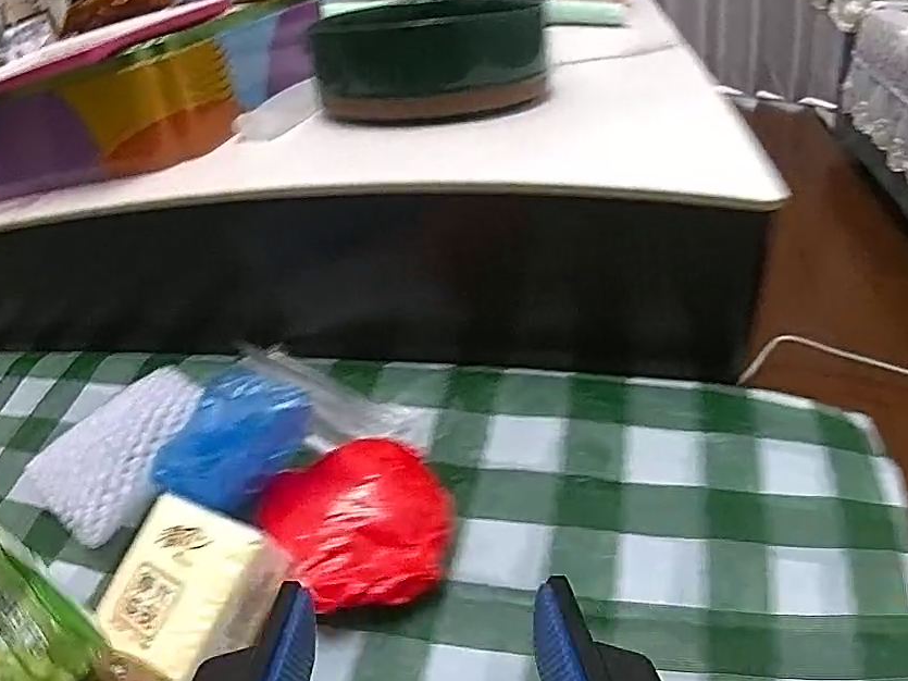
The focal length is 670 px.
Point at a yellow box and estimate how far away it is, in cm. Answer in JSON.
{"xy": [185, 585], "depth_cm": 20.5}
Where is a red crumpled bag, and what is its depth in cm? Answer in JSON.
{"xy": [364, 523], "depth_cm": 23.5}
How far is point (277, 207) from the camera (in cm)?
29.1
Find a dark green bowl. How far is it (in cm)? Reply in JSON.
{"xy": [430, 50], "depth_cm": 30.1}
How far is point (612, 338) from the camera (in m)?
0.298
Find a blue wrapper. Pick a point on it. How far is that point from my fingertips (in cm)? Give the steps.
Where the fingertips would meet: pixel (427, 623), depth ≈ 12.9 cm
Blue wrapper: pixel (234, 436), depth ≈ 23.4 cm
Forward = object depth - fingertip depth = 23.4 - 12.9 = 10.5 cm
Right of the fingertips ≈ -6.9 cm
Down from the fingertips ≈ -3.7 cm
Distance = √(forward² + right² + down²) = √(10.5² + (-6.9)² + (-3.7)²) = 13.1 cm
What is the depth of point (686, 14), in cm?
162.4
